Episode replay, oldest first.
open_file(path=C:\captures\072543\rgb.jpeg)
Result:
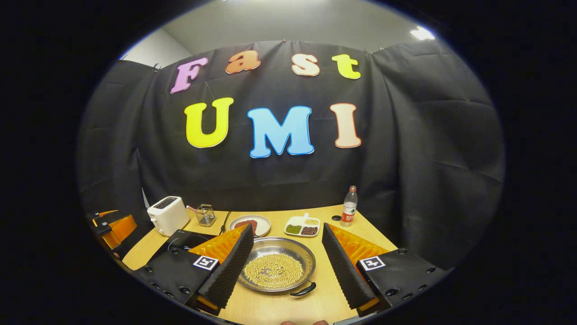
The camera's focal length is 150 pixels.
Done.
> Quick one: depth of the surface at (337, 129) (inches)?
The camera is 30.8 inches from the surface at (337, 129).
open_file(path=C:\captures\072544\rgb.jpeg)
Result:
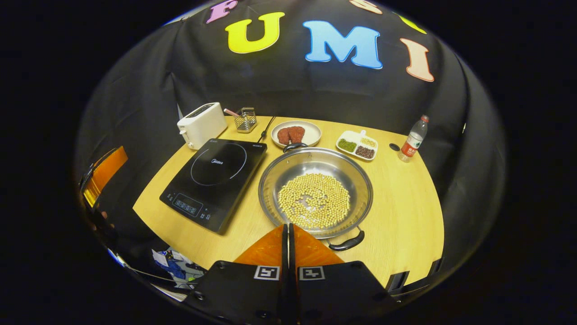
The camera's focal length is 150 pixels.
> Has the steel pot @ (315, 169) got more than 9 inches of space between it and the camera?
Yes
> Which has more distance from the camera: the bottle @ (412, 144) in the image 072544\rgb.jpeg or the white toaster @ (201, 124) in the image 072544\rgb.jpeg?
Farther: the white toaster
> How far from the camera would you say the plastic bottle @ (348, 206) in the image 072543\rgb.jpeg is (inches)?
Its depth is about 23.6 inches.
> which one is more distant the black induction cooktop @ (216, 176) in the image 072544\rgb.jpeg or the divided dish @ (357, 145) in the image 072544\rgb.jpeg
The more distant is the divided dish.
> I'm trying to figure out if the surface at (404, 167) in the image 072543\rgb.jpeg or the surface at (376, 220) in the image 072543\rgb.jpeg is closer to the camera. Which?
Should be the surface at (404, 167) in the image 072543\rgb.jpeg.
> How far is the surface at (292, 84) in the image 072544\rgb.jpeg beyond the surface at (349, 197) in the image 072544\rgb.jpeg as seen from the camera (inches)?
9.6 inches more distance.
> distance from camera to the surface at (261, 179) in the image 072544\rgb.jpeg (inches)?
Around 13.5 inches.
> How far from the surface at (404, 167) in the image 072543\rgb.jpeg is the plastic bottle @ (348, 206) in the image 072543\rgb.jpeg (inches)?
Somewhere around 18.6 inches.
